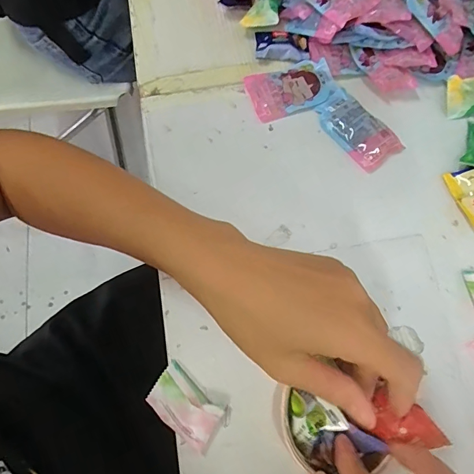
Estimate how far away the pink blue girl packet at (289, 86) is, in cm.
39.2
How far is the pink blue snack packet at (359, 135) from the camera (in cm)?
37.8
